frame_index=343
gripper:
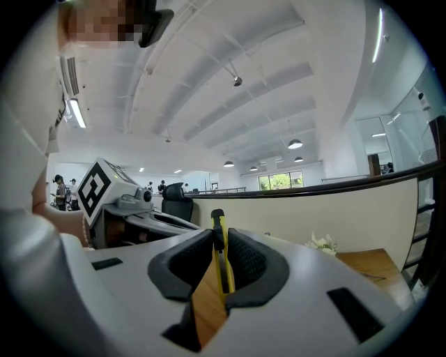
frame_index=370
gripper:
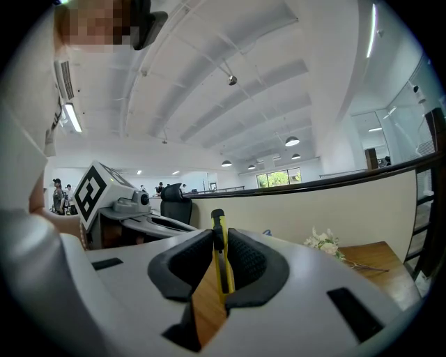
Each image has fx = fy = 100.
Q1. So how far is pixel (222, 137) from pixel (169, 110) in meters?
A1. Measured point to point, pixel (222, 137) and pixel (169, 110) are 2.68 m apart.

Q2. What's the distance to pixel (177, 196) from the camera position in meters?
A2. The z-distance from the camera to pixel (177, 196) is 0.90 m.

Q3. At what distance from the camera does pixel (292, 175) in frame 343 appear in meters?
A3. The range from the camera to pixel (292, 175) in frame 343 is 5.30 m.

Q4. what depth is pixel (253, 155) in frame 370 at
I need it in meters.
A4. The camera is separated from pixel (253, 155) in frame 370 by 6.09 m.

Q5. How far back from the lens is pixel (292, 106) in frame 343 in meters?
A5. Pixel (292, 106) in frame 343 appears at a camera distance of 2.87 m.

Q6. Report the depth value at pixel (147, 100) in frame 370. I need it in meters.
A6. The photo places pixel (147, 100) in frame 370 at a depth of 2.07 m.

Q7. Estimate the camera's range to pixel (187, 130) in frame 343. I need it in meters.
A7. Pixel (187, 130) in frame 343 is at a depth of 4.20 m.

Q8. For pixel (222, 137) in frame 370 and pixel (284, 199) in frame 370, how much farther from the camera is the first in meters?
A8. Seen from the camera, pixel (222, 137) in frame 370 lies further off than pixel (284, 199) in frame 370 by about 4.42 m.

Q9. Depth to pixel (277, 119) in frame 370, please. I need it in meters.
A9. Pixel (277, 119) in frame 370 appears at a camera distance of 3.66 m.

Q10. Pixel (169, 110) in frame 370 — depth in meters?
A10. The estimated depth of pixel (169, 110) in frame 370 from the camera is 2.76 m.

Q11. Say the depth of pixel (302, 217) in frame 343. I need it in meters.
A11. The distance from the camera to pixel (302, 217) in frame 343 is 0.40 m.

